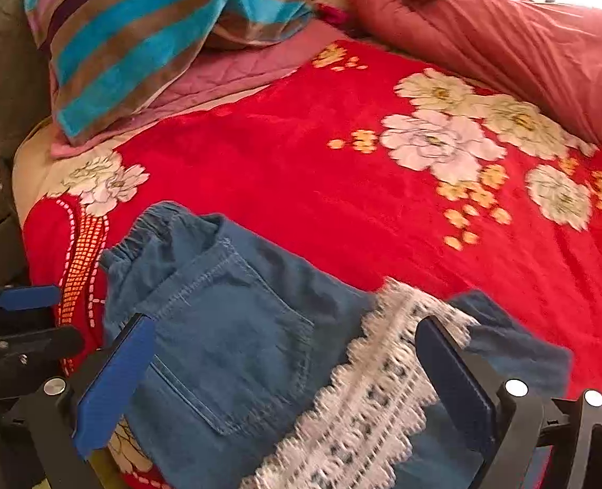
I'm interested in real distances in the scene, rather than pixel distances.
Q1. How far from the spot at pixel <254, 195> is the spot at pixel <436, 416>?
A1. 26.1cm or so.

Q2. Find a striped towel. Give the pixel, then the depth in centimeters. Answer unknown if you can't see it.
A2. <161, 14>, 38.2cm

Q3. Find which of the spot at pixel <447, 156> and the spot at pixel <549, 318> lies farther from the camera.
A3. The spot at pixel <447, 156>, by depth.

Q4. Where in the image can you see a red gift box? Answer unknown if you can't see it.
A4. unknown

